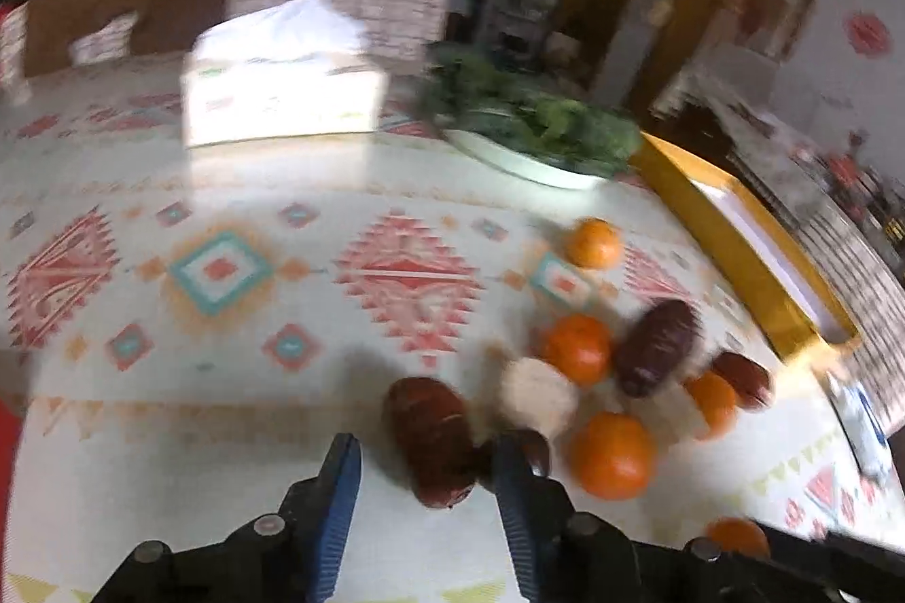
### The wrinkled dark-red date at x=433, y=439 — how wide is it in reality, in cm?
Best guess: 2.3 cm.

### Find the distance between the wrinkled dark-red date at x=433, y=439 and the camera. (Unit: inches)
Estimated at 4.5 in.

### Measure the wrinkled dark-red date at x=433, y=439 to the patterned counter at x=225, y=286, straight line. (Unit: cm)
It's about 11.6 cm.

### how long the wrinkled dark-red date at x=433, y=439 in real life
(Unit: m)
Looks like 0.041 m.

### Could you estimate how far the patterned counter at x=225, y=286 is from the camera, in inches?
Estimated at 6.6 in.

